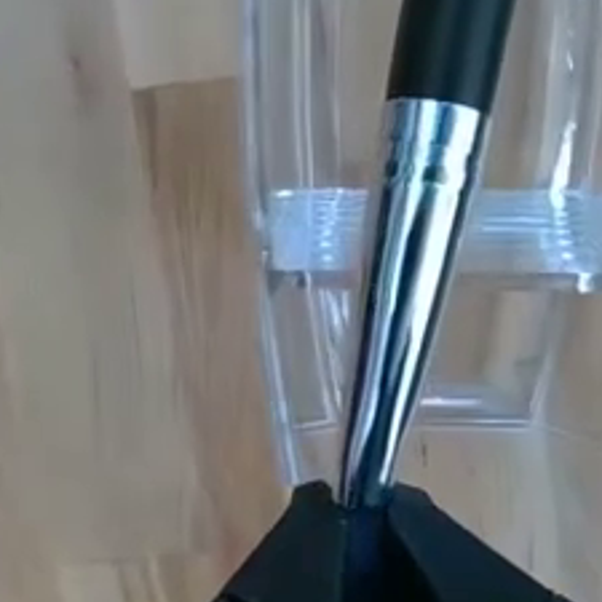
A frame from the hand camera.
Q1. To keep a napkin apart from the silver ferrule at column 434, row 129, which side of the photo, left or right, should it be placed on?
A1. Left.

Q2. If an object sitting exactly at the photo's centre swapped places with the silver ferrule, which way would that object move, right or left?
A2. Right.

